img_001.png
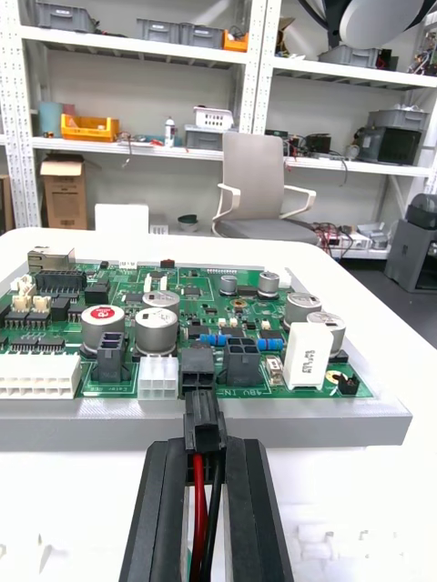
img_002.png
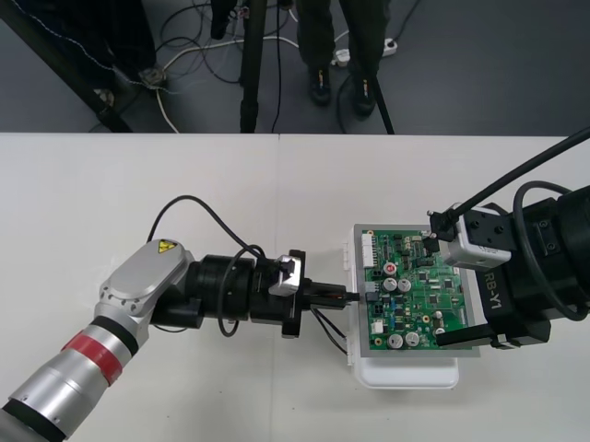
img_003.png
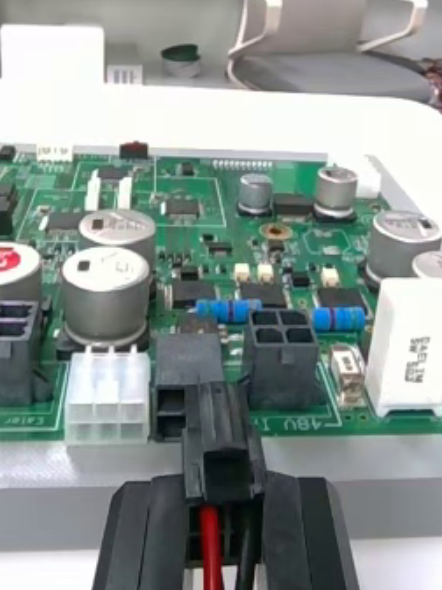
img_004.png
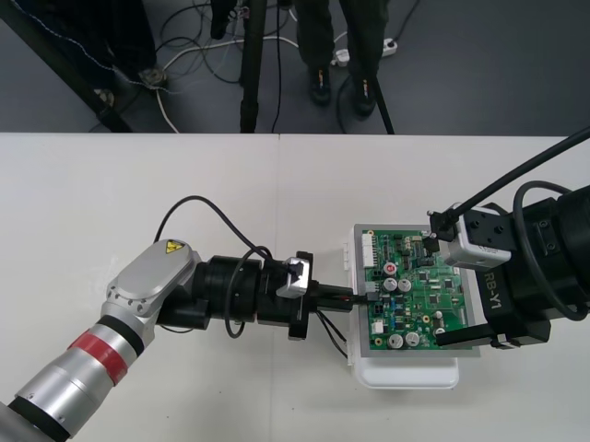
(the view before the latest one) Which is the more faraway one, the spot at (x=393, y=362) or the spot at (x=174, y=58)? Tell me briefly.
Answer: The spot at (x=174, y=58) is more distant.
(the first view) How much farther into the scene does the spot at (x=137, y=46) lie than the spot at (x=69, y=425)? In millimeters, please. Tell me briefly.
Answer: The spot at (x=137, y=46) sits 1913 mm further back.
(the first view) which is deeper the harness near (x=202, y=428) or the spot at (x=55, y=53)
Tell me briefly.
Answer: The spot at (x=55, y=53) is the farther one.
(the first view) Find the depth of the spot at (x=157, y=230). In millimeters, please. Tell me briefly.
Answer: 2584 mm or so.
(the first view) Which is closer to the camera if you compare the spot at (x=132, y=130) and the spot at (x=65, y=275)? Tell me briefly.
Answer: The spot at (x=65, y=275) is closest.
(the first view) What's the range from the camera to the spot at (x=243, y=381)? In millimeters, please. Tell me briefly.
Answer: It's 141 mm away.
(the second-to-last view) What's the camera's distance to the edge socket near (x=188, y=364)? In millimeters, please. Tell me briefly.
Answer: That's 126 mm.
